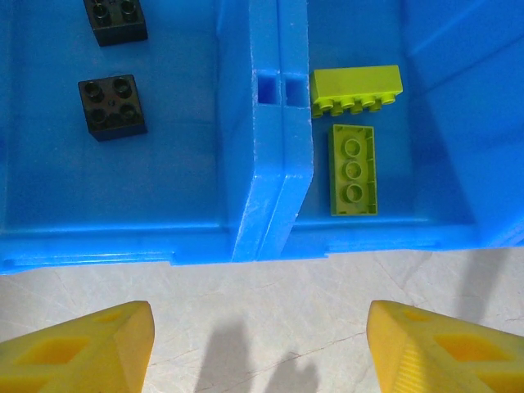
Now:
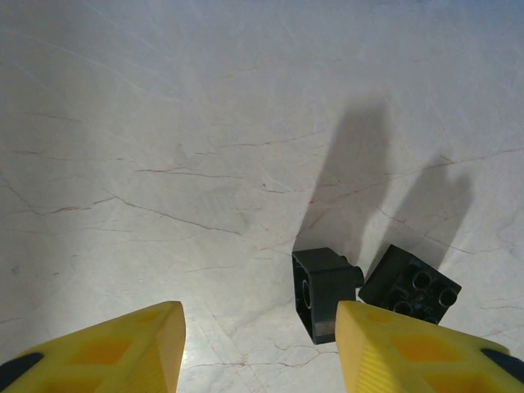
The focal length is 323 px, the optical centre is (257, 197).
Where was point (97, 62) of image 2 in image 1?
[17, 323]
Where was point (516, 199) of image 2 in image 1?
[353, 375]
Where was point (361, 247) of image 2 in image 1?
out of view
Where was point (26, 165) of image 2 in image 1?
out of view
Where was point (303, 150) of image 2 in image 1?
[182, 365]
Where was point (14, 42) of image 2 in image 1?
out of view
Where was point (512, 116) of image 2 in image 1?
[340, 314]
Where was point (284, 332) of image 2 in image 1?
out of view
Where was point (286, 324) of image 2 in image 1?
out of view
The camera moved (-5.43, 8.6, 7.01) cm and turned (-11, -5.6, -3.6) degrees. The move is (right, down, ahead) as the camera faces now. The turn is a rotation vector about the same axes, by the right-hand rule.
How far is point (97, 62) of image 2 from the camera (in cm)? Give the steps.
Same point in image 1: (17, 323)
Lens distortion: small
Without the rotation = (17, 323) rotated by (11, 5.6, 3.6) degrees = (68, 238)
Parallax in y = 238 - 62 = 176 px
Pixels from centre = 238 - 197 = 41 px
Depth = (focal length * move down - pixels from centre * move ahead) / parallax = (323 * 8.6 - 41 * 7.01) / 176 = (2777.8 - 287.41) / 176 = 2490.39 / 176 = 14.1 cm
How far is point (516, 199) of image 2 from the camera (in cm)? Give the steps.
Same point in image 1: (353, 375)
Lens distortion: small
Without the rotation = (353, 375) rotated by (11, 5.6, 3.6) degrees = (370, 311)
Parallax in x = 370 - 516 = -146 px
Pixels from centre = 370 - 257 = 113 px
Depth = (focal length * move right - pixels from centre * move ahead) / parallax = (323 * (-5.43) - 113 * 7.01) / (-146) = (-1753.89 - 792.13) / (-146) = -2546.02 / (-146) = 17.4 cm
